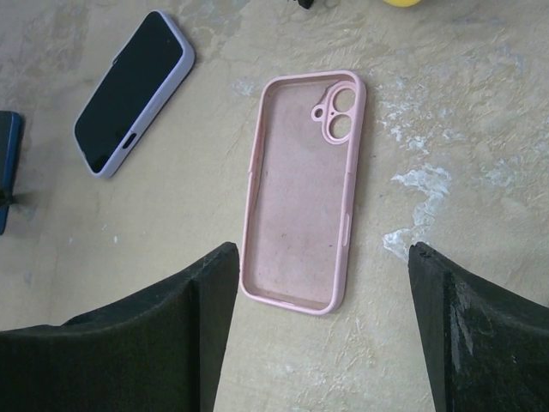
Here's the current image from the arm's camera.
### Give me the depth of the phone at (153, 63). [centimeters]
Approx. 31.2 cm

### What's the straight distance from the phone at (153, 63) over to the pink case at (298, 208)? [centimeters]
Approx. 18.9 cm

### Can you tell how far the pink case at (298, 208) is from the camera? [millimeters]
Approx. 247 mm

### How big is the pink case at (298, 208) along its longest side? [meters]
Approx. 0.154 m

